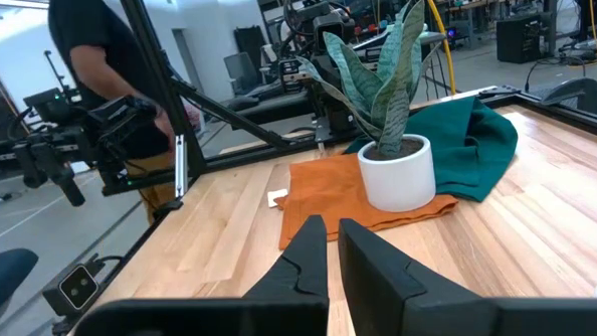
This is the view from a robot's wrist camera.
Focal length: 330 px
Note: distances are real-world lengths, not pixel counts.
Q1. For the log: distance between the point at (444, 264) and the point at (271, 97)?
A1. 95.0 cm

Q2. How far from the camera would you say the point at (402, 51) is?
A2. 35.1 cm

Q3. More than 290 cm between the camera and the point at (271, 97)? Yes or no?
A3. no

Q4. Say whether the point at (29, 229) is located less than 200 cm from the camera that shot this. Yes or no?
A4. no

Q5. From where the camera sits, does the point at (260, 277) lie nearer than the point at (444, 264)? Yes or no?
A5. no

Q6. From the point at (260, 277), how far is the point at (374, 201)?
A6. 18.4 cm

